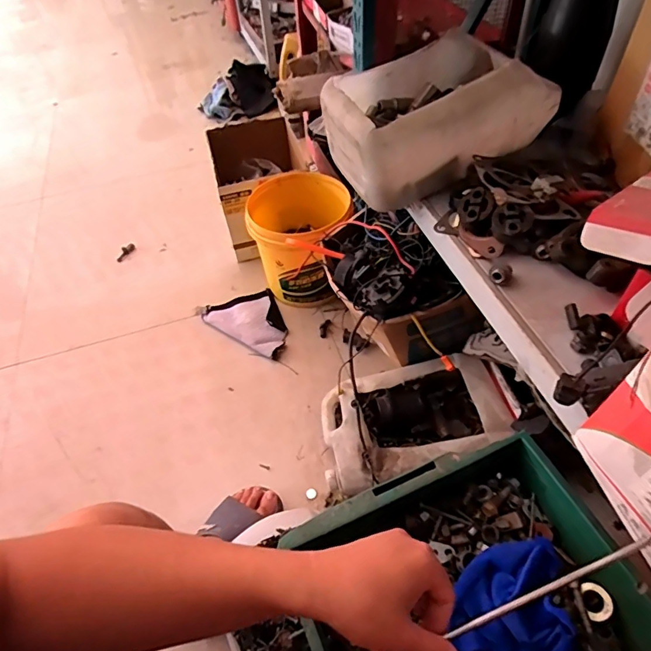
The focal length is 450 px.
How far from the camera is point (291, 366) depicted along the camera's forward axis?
109.0 centimetres

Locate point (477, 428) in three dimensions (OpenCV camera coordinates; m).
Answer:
(0.303, 0.205, 0.905)

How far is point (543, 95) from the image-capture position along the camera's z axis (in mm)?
680

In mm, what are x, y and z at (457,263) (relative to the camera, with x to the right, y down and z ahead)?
(187, -88, 642)

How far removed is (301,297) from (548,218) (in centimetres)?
65.8

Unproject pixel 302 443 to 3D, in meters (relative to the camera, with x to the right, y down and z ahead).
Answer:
(-0.049, 0.249, 0.957)

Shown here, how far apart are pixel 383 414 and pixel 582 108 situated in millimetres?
635

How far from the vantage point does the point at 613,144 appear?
2.213 feet

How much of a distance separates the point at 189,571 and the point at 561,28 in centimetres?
89.0

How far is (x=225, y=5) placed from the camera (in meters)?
2.33

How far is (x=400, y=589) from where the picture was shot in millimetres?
340

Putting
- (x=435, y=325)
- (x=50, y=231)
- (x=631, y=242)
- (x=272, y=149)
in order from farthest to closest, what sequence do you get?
(x=50, y=231) > (x=272, y=149) > (x=435, y=325) > (x=631, y=242)

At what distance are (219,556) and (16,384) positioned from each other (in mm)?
982

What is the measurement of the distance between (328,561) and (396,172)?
0.54m

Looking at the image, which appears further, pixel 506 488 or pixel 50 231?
pixel 50 231

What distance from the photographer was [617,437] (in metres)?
0.38

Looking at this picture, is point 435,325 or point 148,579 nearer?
point 148,579

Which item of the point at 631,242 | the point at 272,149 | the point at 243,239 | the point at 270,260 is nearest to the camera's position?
the point at 631,242

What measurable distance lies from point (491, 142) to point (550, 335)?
32.7cm

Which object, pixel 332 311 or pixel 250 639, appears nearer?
pixel 250 639

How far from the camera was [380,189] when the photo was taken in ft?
2.28

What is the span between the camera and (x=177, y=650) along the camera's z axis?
2.476 ft

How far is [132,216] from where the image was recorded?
5.284 feet
